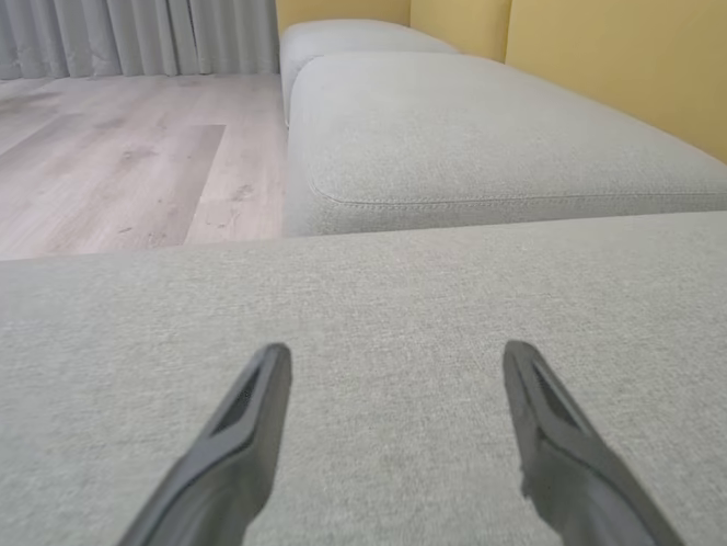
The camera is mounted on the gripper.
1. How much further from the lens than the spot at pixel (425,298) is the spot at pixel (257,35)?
around 316.2 cm
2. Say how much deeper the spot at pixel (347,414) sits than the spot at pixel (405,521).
around 4.1 cm
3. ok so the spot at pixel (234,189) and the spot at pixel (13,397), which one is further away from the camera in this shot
the spot at pixel (234,189)
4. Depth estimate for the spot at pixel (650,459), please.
around 17.7 cm
